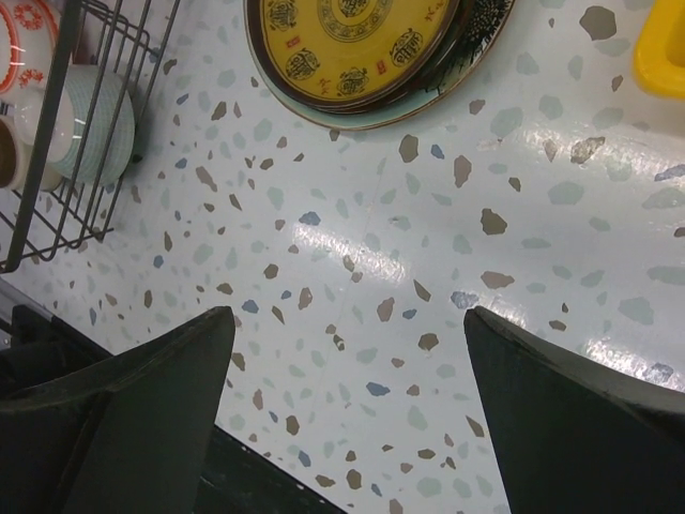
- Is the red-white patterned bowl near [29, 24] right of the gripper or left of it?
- Left
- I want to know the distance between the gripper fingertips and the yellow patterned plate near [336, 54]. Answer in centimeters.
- 20.6 centimeters
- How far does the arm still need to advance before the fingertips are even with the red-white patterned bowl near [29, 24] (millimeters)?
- 327 millimeters
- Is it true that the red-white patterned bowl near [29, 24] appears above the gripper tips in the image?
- Yes
